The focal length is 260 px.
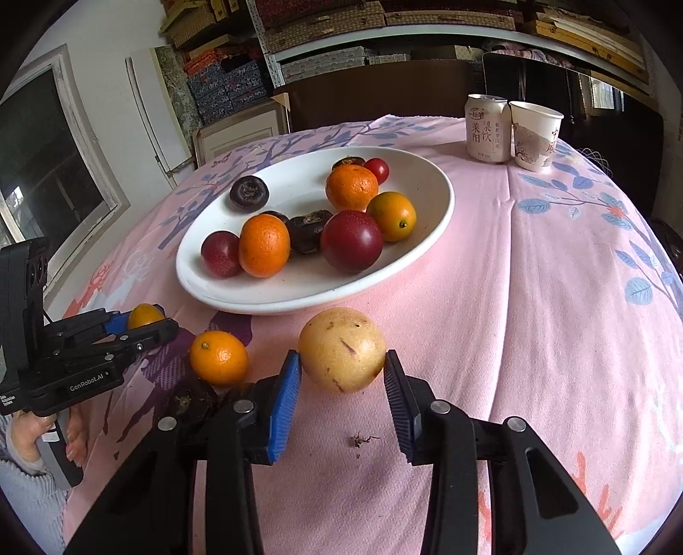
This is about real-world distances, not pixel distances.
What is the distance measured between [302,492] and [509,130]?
0.403 metres

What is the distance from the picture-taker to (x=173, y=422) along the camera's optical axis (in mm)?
62

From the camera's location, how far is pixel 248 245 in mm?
171

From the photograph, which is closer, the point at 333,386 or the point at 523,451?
the point at 523,451

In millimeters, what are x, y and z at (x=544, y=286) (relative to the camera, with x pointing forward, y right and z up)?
(140, 136, 3)

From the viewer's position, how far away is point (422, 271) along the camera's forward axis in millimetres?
180

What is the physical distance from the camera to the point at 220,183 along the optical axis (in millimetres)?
432

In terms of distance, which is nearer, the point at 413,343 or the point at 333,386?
the point at 333,386

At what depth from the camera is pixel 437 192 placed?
0.667 ft

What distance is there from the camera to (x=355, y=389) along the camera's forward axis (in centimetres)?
11.1

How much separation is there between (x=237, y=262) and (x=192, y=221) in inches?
8.82

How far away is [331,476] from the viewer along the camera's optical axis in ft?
0.342

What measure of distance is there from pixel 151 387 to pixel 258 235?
0.495 feet

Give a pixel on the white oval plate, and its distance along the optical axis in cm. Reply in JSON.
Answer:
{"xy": [410, 256], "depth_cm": 14.1}

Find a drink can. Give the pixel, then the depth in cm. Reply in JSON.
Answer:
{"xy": [487, 128], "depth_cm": 24.3}

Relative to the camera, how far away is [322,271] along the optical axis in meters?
0.191

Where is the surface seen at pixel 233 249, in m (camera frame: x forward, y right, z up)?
(0.191, -0.086, 0.032)

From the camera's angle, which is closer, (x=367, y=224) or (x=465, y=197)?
(x=367, y=224)

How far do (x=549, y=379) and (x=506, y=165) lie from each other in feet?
0.921

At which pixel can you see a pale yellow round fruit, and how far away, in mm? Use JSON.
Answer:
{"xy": [342, 349], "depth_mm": 108}
